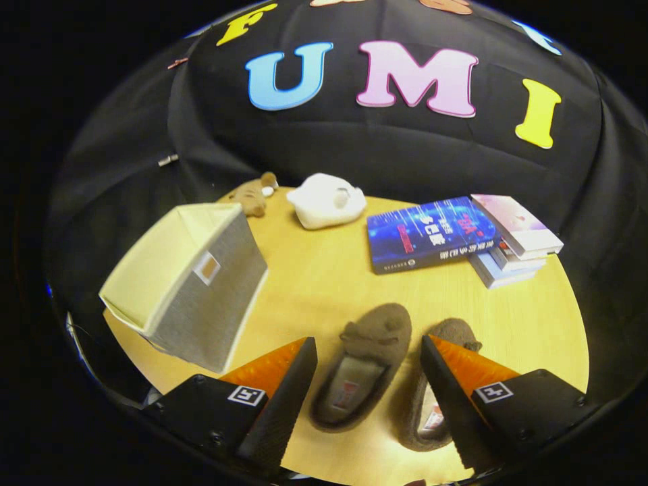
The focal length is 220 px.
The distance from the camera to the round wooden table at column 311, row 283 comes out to 420 millimetres.
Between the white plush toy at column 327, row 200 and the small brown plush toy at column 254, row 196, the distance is 286 millimetres.
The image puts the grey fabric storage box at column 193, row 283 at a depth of 249 millimetres.
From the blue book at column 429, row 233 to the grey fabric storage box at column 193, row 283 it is 419 millimetres.
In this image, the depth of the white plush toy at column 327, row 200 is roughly 499 millimetres.
